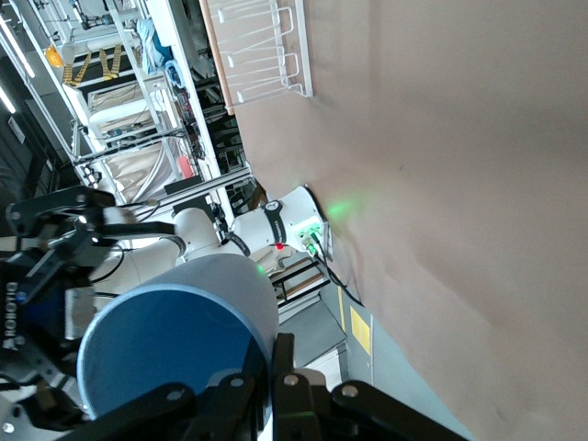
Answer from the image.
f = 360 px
The cup @ (175, 341) is how far from the camera?
A) 6.2 centimetres
B) 19.9 centimetres
C) 9.1 centimetres
D) 13.5 centimetres
B) 19.9 centimetres
As seen in the photo, which lies farther from the camera: the point at (84, 295) or the point at (393, 406)?
A) the point at (84, 295)
B) the point at (393, 406)
A) the point at (84, 295)
Find which of the point at (197, 349) and the point at (81, 210) lies farther from the camera.
A) the point at (81, 210)
B) the point at (197, 349)
A) the point at (81, 210)
Is the point at (318, 148) at less than 43 centimetres from the camera?
A) No
B) Yes
A) No
Depth ordering question: the point at (442, 300) in front of the point at (111, 228) relative to the camera?
A) No
B) Yes
A) No
